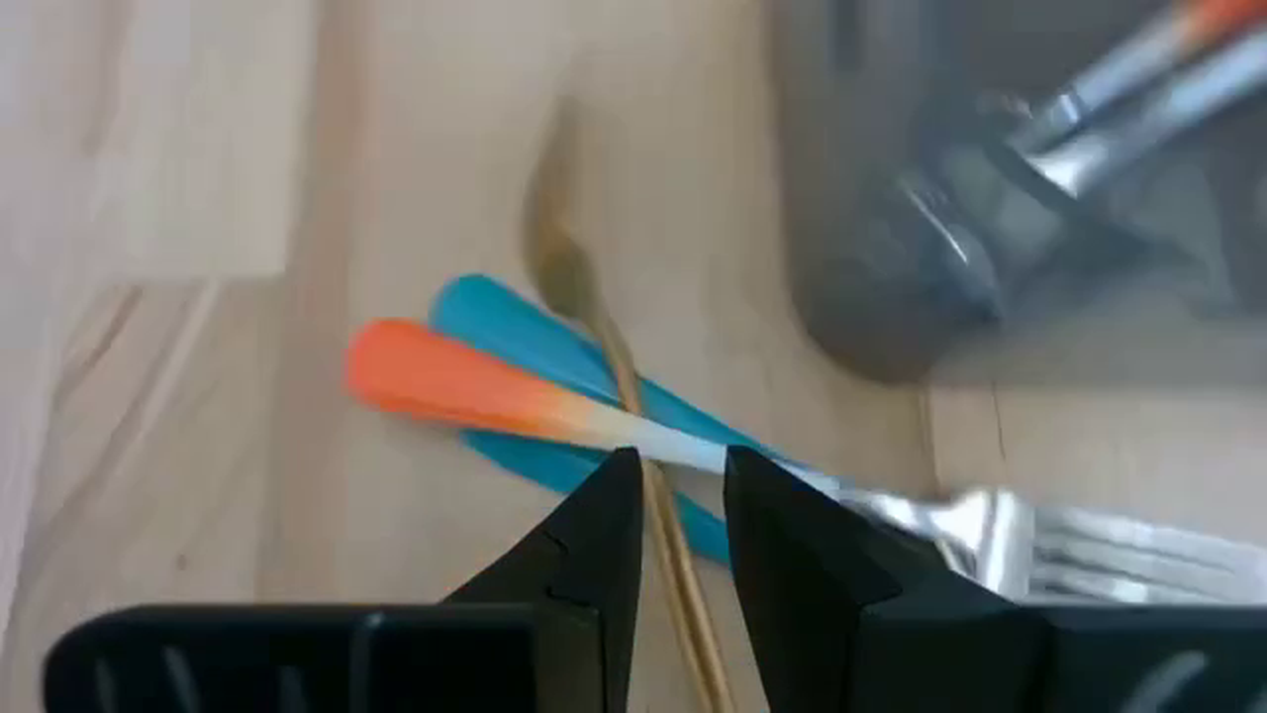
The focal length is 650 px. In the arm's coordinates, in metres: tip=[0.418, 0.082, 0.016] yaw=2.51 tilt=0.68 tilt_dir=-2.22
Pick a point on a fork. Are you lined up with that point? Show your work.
Fork: pixel (1066, 555)
Where the gripper would land if lowered straight down: (680, 485)
Gap right in the picture ≈ 0.079 m
Gap up in the picture ≈ -0.014 m
Picture right, in the arm's axes = (cos(yaw), sin(yaw)) = (cos(2.51), sin(2.51)) = (-0.807, 0.590)
Picture up, in the arm's axes = (-sin(yaw), cos(yaw)) = (-0.590, -0.807)
Move = gap right × picture right + gap up × picture up = 0.079 × (-0.807, 0.590) + (-0.014) × (-0.590, -0.807) = (-0.055, 0.058) m
Goal = tip + move = (0.418, 0.082) + (-0.055, 0.058) = (0.363, 0.140) m
Distance to move = √((-0.055)² + 0.058²) = 0.080 m
Lined up (within 0.02 m)? 0.080 ≥ 0.02, so no
